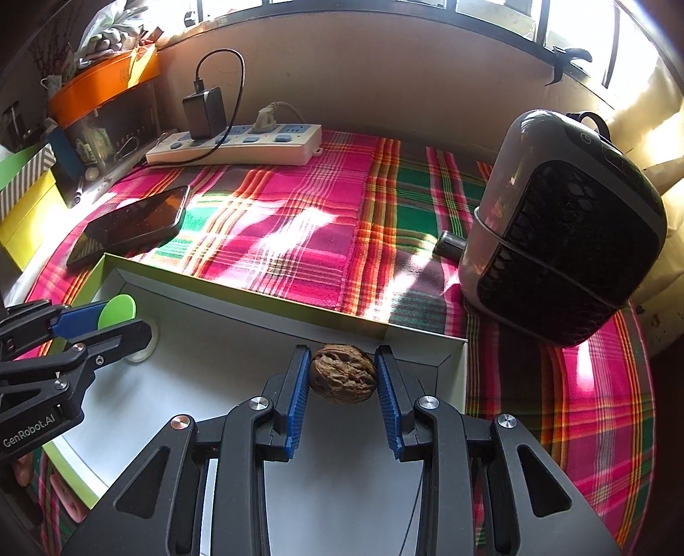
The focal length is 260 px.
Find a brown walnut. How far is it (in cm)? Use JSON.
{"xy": [343, 374], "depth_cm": 10.3}
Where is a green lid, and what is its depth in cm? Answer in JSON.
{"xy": [118, 311], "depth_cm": 11.5}
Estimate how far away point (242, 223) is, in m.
0.203
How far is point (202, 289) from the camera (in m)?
0.131
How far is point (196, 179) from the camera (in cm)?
25.9
